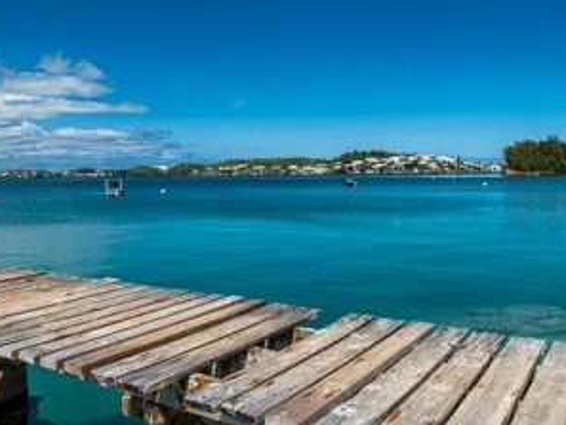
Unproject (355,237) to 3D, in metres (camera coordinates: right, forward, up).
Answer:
(4.88, 41.03, -1.69)

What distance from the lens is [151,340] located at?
607 centimetres

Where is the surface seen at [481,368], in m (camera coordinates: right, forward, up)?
(1.67, 5.16, -1.32)

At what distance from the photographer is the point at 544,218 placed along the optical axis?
56.4 metres

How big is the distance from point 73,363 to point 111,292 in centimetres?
314

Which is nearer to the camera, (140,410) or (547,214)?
(140,410)

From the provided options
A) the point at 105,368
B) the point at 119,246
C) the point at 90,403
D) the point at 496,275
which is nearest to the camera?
the point at 105,368

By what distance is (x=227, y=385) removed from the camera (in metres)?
4.74

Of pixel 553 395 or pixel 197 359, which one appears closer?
pixel 553 395

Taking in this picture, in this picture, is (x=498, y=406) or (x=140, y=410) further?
(x=140, y=410)

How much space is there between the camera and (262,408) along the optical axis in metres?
4.25

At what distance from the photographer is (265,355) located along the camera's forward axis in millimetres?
5807

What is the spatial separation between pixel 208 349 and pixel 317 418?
6.25 feet

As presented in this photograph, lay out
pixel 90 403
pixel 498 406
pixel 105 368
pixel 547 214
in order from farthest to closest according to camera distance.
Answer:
pixel 547 214 → pixel 90 403 → pixel 105 368 → pixel 498 406

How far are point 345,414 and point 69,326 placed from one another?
3.64m

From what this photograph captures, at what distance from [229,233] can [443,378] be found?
3976 cm

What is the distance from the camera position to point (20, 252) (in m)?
35.9

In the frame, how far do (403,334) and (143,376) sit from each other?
8.53 ft

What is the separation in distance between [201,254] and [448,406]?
29518 millimetres

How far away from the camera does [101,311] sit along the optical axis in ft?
23.9

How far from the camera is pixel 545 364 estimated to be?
526cm

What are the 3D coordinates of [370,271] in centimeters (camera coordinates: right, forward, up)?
(382, 2655, -260)

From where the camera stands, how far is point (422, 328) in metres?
6.24
